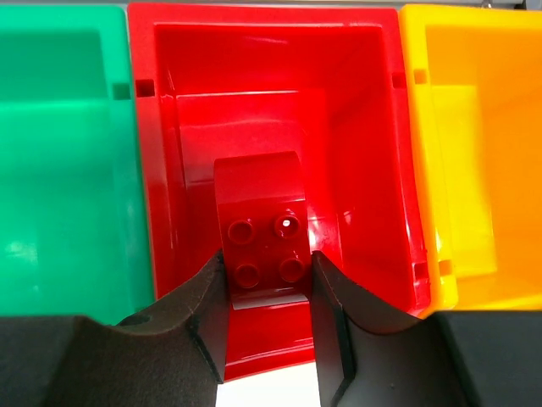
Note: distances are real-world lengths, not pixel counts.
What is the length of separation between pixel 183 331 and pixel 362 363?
0.113 ft

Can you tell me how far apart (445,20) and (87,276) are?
0.233m

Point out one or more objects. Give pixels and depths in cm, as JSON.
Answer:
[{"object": "green bin", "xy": [59, 170], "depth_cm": 19.2}, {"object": "yellow bin", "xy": [474, 127], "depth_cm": 24.7}, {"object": "red bin", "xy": [153, 127], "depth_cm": 13.0}, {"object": "red brick", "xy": [263, 230], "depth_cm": 11.8}]

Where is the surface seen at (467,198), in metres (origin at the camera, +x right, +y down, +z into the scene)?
(0.142, -0.005, 0.244)

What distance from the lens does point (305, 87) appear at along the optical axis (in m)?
0.212

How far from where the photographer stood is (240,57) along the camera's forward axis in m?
0.162

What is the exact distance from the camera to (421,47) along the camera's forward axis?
15.2 centimetres

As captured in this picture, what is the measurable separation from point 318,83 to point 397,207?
9.7 cm

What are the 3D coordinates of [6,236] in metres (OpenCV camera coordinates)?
(-0.152, 0.018, 0.186)

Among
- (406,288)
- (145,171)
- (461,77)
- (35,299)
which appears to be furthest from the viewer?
(461,77)

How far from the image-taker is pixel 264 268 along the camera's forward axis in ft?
0.398

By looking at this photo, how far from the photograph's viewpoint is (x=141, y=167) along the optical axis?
0.130m

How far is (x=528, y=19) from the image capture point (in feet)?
0.552

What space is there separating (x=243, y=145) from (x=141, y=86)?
88 mm

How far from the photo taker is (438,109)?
241mm

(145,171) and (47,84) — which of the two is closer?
(145,171)

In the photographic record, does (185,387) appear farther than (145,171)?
No

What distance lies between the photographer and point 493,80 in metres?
0.230
